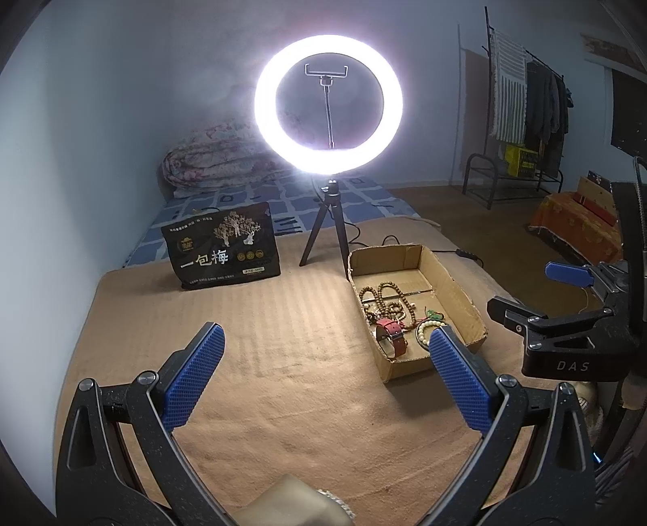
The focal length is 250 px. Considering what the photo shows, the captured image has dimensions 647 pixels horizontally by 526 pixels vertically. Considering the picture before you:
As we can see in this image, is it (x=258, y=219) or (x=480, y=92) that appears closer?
(x=258, y=219)

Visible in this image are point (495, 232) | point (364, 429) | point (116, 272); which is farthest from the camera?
point (495, 232)

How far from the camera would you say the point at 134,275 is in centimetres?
52.2

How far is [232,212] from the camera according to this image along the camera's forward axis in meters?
0.46

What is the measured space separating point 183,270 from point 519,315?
557mm

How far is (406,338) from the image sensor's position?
0.37 meters

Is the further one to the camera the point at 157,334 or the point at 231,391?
the point at 157,334

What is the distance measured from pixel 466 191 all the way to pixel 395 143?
0.75m

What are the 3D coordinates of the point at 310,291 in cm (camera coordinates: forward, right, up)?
(49.0, -2.7, -7.0)

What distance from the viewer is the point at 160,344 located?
1.196 feet

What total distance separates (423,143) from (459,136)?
40.8cm

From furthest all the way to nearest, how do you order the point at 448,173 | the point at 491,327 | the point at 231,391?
the point at 448,173 > the point at 491,327 > the point at 231,391

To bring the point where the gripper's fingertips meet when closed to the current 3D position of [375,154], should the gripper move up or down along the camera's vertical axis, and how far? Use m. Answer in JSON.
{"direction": "up", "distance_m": 0.220}

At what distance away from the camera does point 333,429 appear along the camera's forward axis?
0.857 ft

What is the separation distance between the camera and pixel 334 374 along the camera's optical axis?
334 millimetres

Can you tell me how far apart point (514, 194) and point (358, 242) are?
2.23m

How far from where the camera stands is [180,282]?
514mm

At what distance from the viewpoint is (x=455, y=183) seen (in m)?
2.06

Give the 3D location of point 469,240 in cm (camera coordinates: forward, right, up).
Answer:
(126.9, 84.2, 9.0)

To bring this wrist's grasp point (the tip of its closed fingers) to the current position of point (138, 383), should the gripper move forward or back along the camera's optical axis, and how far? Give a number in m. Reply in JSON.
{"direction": "back", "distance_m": 0.076}

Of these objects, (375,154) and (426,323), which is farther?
(375,154)

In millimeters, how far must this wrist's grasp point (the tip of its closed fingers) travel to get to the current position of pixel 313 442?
230

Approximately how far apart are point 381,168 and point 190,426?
6.442 ft

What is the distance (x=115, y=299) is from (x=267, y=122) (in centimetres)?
53.9

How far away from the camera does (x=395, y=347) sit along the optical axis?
0.31 meters

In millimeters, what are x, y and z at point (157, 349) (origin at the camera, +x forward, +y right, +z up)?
(355, -303, -171)

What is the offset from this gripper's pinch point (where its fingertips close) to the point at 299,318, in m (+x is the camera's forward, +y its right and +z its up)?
(0.299, -0.043, -0.075)
